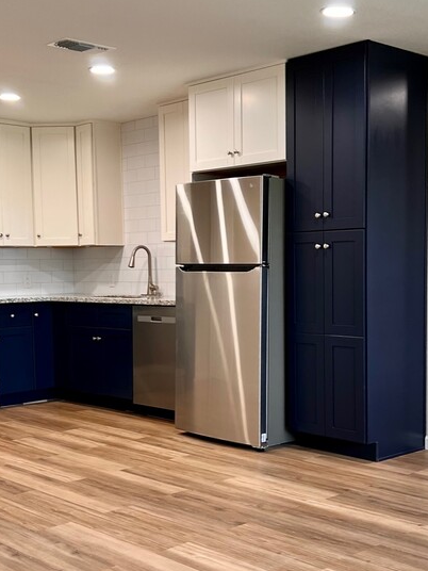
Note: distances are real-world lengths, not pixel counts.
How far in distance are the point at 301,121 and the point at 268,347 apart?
1364mm

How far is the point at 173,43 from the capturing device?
4306mm

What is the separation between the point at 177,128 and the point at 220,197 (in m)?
1.27

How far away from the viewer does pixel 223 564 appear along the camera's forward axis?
295 centimetres

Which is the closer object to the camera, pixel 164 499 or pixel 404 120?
pixel 164 499

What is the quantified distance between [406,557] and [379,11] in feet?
8.22

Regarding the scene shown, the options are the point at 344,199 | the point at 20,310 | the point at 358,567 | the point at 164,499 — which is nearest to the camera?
the point at 358,567

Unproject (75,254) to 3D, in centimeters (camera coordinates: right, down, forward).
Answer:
(-131, -30, 735)

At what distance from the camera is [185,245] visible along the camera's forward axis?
5043mm

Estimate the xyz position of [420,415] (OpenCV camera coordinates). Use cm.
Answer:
(124, 79, 480)

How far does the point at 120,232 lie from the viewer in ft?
22.3

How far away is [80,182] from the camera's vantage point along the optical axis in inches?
265

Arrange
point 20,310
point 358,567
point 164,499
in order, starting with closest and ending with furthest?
point 358,567
point 164,499
point 20,310

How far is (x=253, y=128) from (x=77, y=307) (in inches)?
91.0

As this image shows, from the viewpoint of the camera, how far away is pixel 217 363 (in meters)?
4.88

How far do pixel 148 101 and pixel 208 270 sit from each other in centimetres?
170

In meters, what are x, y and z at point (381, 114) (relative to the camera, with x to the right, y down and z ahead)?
(0.95, -0.97, 4.48)

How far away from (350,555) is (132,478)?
1455 mm

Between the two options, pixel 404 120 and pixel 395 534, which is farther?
pixel 404 120

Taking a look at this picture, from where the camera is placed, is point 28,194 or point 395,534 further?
point 28,194

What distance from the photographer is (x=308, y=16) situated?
12.7 ft

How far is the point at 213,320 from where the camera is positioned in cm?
489

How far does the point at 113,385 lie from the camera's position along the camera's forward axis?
19.9 ft
